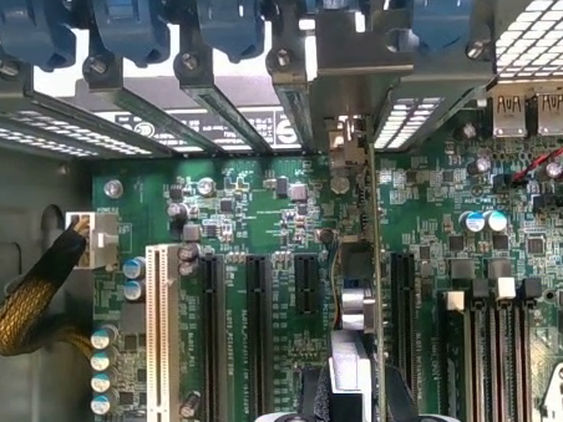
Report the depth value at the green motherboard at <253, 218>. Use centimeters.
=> 21.7 cm.
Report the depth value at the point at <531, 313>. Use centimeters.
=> 20.3 cm.
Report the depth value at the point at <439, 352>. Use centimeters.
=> 20.7 cm.
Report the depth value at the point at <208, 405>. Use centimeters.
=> 21.4 cm.
